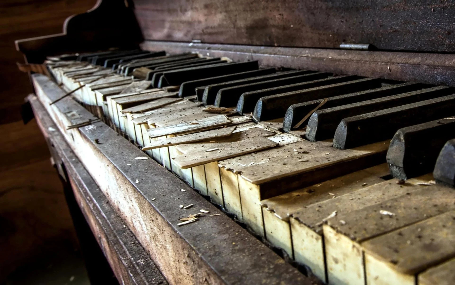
What's the camera depth reading for the debris on keys at pixel [217, 110], in inches? Leave out the unit. Answer: 13.2
